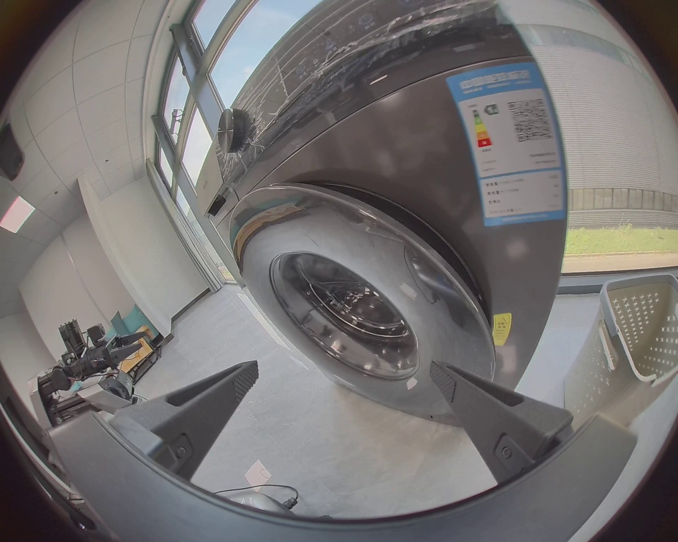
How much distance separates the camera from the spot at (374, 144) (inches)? 5in
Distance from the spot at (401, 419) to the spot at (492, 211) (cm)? 64cm
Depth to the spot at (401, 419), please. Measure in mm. 469mm
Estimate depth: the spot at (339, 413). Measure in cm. 57cm
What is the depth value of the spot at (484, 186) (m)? 0.10m
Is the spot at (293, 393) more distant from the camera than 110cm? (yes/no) No
